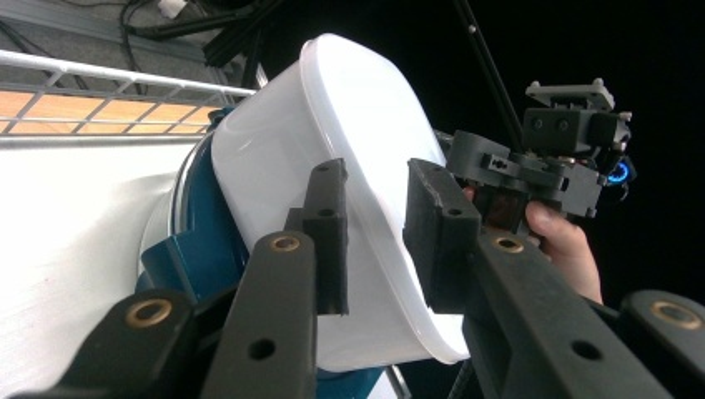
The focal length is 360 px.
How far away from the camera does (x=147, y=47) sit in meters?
1.377

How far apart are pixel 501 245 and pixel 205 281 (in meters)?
0.098

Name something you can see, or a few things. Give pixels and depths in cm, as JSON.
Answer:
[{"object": "blue collar", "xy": [200, 241], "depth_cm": 13.2}]

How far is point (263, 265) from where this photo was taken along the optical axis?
6.7cm

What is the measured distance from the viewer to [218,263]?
0.135 metres

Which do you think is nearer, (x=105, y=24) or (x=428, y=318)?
(x=428, y=318)

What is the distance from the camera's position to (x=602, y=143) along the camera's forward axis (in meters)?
0.233

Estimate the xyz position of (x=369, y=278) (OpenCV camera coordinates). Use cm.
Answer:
(0.7, 2.9, 13.2)

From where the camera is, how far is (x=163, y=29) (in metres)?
1.382

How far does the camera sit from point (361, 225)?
12.5cm

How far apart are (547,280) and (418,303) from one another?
0.242 ft

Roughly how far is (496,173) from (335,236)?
0.491 feet

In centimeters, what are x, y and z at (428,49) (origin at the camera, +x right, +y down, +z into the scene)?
(23.0, -44.6, 106.8)

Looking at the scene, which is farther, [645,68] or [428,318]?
[645,68]

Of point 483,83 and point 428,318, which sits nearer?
point 428,318

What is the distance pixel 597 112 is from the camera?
0.778ft

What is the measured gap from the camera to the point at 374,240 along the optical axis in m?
0.125

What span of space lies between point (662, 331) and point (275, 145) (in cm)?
12.4
